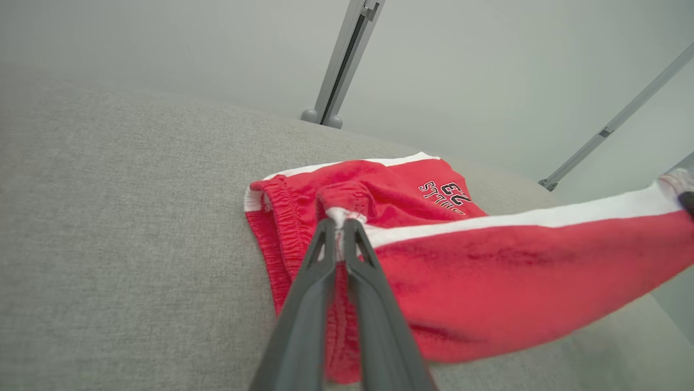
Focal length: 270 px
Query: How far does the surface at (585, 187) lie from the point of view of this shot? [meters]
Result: 1.181
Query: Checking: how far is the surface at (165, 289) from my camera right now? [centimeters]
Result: 15.3
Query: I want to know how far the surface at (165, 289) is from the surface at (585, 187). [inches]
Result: 62.0
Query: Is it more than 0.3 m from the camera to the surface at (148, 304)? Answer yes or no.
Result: No.
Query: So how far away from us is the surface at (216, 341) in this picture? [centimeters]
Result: 14.6
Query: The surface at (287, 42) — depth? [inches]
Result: 22.3
